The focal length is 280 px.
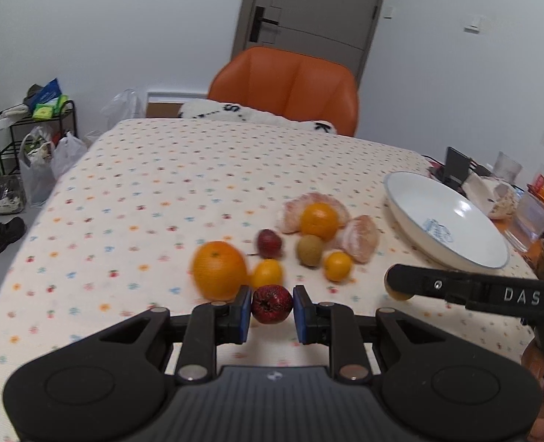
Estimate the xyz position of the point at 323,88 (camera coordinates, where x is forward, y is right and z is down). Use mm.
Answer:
(771, 159, -408)

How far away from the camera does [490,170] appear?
0.64 m

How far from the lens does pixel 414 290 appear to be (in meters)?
0.13

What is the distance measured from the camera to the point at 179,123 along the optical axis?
45.8 centimetres

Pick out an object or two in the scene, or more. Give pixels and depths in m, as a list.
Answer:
- cloth (166,187): 0.289 m
- wrinkled dark-red fruit (272,304): 0.138 m
- loose fruits (273,251): 0.226 m

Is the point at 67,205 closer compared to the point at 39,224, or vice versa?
the point at 39,224

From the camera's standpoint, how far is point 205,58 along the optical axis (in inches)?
55.16

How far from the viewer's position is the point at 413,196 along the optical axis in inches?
14.45

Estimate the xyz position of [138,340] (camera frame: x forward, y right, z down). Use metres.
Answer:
(0.070, -0.040, 0.035)

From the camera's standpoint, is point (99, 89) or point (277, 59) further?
point (99, 89)

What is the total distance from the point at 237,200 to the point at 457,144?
111.3cm

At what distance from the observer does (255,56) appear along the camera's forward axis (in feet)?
2.56

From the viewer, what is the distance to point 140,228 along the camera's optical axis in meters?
0.23

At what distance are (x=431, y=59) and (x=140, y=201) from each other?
56.67 inches

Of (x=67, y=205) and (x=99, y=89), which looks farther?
(x=99, y=89)

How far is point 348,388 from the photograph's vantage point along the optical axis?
0.173 feet

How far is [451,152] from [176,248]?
0.57m

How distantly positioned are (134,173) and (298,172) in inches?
8.59
